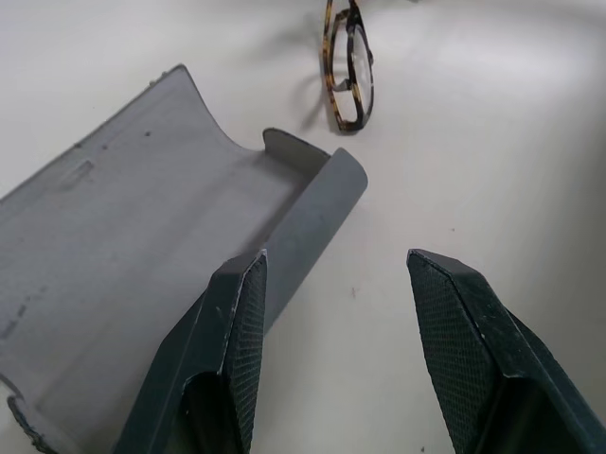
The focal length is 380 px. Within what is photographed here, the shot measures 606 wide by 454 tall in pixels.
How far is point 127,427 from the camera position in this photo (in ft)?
0.18

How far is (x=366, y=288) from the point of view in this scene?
0.16 meters

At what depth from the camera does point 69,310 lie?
0.16 meters

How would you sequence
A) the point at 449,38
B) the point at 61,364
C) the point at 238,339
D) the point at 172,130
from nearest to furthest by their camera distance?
the point at 238,339 < the point at 61,364 < the point at 172,130 < the point at 449,38

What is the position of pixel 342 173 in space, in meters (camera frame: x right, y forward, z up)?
(0.017, 0.164, 0.024)

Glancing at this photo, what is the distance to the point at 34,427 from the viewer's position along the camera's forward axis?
0.433 feet

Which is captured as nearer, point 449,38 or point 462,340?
point 462,340

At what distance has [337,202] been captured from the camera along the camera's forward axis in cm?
16.1

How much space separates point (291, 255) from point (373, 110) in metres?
0.12

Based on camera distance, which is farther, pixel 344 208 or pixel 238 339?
pixel 344 208

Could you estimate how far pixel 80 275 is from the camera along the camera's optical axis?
6.44 inches

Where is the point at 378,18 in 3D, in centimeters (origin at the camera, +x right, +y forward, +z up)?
(5.6, 27.6, 15.7)

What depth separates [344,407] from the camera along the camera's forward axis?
130 millimetres

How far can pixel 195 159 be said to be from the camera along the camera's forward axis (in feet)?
0.66

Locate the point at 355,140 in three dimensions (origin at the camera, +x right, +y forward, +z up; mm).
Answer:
(29, 212, 50)

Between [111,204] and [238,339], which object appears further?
[111,204]

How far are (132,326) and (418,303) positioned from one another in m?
0.12

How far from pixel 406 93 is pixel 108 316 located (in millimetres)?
205

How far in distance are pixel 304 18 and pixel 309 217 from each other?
7.85 inches

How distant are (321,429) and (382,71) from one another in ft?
0.70

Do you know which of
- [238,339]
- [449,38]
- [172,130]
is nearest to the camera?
[238,339]

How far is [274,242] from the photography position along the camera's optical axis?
138mm
